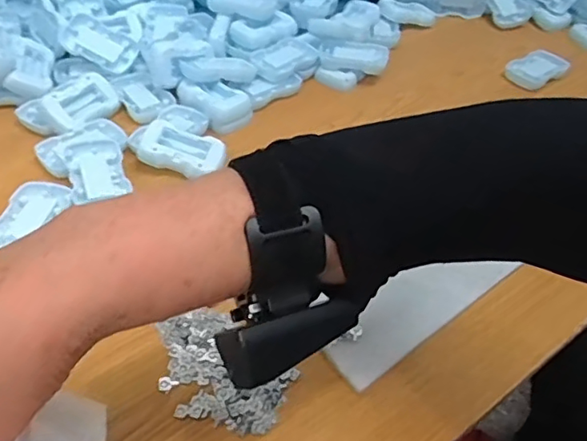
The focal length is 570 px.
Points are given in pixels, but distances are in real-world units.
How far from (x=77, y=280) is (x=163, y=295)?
3.4 cm

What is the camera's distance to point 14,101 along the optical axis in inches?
26.43

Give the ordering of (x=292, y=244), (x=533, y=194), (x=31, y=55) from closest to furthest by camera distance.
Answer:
(x=292, y=244) → (x=533, y=194) → (x=31, y=55)

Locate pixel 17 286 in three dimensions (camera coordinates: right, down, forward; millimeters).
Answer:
(-107, 26, 220)

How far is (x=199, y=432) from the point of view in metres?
0.403

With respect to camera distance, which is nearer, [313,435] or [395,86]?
[313,435]

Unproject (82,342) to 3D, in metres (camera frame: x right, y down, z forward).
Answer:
(-0.084, 0.049, 0.227)

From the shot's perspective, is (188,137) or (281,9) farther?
(281,9)

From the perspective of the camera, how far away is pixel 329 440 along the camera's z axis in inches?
16.00

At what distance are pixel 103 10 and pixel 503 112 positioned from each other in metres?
0.617

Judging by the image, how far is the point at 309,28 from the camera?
2.502ft

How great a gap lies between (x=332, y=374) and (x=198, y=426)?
10.8 centimetres

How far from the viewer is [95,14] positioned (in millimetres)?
748

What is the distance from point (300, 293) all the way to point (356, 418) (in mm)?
186

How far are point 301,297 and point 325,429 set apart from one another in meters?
0.178

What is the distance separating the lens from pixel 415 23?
858mm

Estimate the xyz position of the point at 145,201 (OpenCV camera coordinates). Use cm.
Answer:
(-6.4, -0.8, 24.6)

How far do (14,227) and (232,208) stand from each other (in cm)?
36.4

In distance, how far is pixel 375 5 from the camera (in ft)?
2.760

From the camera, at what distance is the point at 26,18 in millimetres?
776

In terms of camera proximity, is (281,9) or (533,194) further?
(281,9)

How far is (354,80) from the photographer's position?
28.96 inches

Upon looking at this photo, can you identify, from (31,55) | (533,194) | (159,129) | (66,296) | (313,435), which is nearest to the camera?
(66,296)
